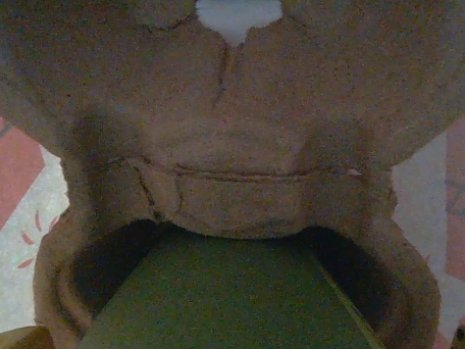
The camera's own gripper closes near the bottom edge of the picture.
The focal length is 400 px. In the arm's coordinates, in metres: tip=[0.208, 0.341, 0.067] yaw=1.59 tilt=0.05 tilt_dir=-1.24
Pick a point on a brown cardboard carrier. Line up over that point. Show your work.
Brown cardboard carrier: at (104, 38)
Where the gripper would land: (257, 227)
Gap right in the picture: about -0.041 m
Gap up in the picture: about 0.063 m
Picture right, in the arm's axes = (cos(yaw), sin(yaw)) = (cos(1.59), sin(1.59)) = (-0.019, 1.000)
Picture up, in the arm's axes = (-sin(yaw), cos(yaw)) = (-1.000, -0.019)
Move = gap right * picture right + gap up * picture up = -0.041 * (-0.019, 1.000) + 0.063 * (-1.000, -0.019) = (-0.062, -0.042) m
Target = tip + move = (0.208, 0.341) + (-0.062, -0.042) = (0.146, 0.299) m
Distance to move = sqrt((-0.062)^2 + (-0.042)^2) = 0.075 m
Lined up before moving (within 0.02 m)? 0.075 >= 0.02, so no
